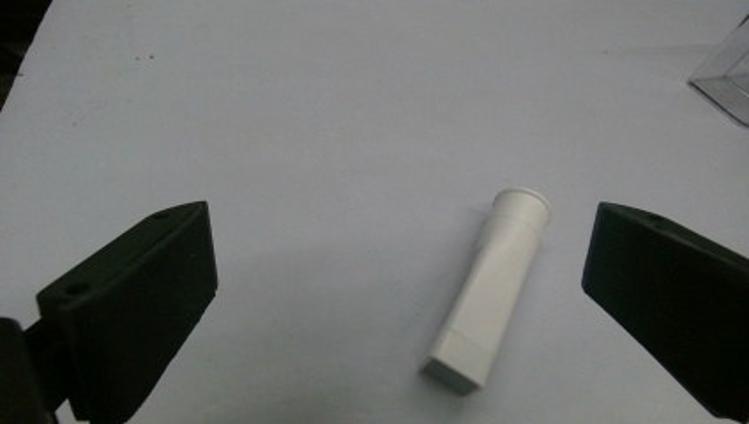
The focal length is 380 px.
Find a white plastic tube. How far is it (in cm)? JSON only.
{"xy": [467, 345], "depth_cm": 13.2}
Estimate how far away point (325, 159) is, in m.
0.204
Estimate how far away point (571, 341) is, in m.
0.160
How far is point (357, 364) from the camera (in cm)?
14.3
